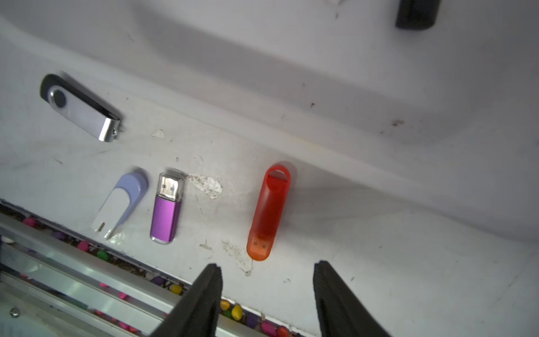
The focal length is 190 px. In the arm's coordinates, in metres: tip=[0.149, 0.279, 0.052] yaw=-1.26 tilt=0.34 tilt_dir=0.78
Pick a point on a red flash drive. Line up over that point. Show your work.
Red flash drive: pixel (270, 213)
Where the gripper would land: (275, 237)
Error right in the image ≈ -0.004 m
Error up in the image ≈ 0.017 m
Image right, in the arm's axes = (cos(yaw), sin(yaw)) = (cos(-1.26), sin(-1.26)) = (0.306, -0.952)
Image up, in the arm's axes = (-sin(yaw), cos(yaw)) = (0.952, 0.306)
Move = error right × image right + error up × image up = -0.004 × (0.306, -0.952) + 0.017 × (0.952, 0.306) = (0.015, 0.009) m
Goal = tip + move = (0.149, 0.279) + (0.015, 0.009) = (0.164, 0.288) m
Length of the move = √(0.015² + 0.009²) = 0.017 m
Lined up already (within 0.02 m)? 0.017 < 0.02, so yes
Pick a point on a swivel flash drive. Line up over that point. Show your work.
Swivel flash drive: pixel (80, 107)
Where the gripper would land: (275, 237)
Error right in the image ≈ -0.133 m
Error up in the image ≈ 0.080 m
Image right, in the arm's axes = (cos(yaw), sin(yaw)) = (cos(-1.26), sin(-1.26)) = (0.306, -0.952)
Image up, in the arm's axes = (-sin(yaw), cos(yaw)) = (0.952, 0.306)
Move = error right × image right + error up × image up = -0.133 × (0.306, -0.952) + 0.080 × (0.952, 0.306) = (0.035, 0.151) m
Goal = tip + move = (0.149, 0.279) + (0.035, 0.151) = (0.184, 0.430) m
Length of the move = √(0.035² + 0.151²) = 0.155 m
Lined up already (within 0.02 m)? 0.155 ≥ 0.02, so no
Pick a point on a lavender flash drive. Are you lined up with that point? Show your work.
Lavender flash drive: pixel (119, 205)
Where the gripper would land: (275, 237)
Error right in the image ≈ -0.115 m
Error up in the image ≈ 0.016 m
Image right, in the arm's axes = (cos(yaw), sin(yaw)) = (cos(-1.26), sin(-1.26)) = (0.306, -0.952)
Image up, in the arm's axes = (-sin(yaw), cos(yaw)) = (0.952, 0.306)
Move = error right × image right + error up × image up = -0.115 × (0.306, -0.952) + 0.016 × (0.952, 0.306) = (-0.020, 0.114) m
Goal = tip + move = (0.149, 0.279) + (-0.020, 0.114) = (0.129, 0.393) m
Length of the move = √((-0.020)² + 0.114²) = 0.116 m
Lined up (within 0.02 m)? 0.116 ≥ 0.02, so no
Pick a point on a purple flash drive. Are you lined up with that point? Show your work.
Purple flash drive: pixel (167, 210)
Where the gripper would land: (275, 237)
Error right in the image ≈ -0.079 m
Error up in the image ≈ 0.014 m
Image right, in the arm's axes = (cos(yaw), sin(yaw)) = (cos(-1.26), sin(-1.26)) = (0.306, -0.952)
Image up, in the arm's axes = (-sin(yaw), cos(yaw)) = (0.952, 0.306)
Move = error right × image right + error up × image up = -0.079 × (0.306, -0.952) + 0.014 × (0.952, 0.306) = (-0.011, 0.079) m
Goal = tip + move = (0.149, 0.279) + (-0.011, 0.079) = (0.138, 0.358) m
Length of the move = √((-0.011)² + 0.079²) = 0.080 m
Lined up (within 0.02 m)? 0.080 ≥ 0.02, so no
